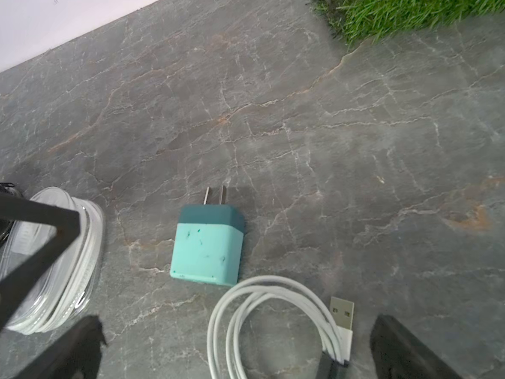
Report the depth value at the teal plug adapter. (Unit: m) Round it. Number only. 0.18
i wonder if the teal plug adapter is wider than 0.07 metres No
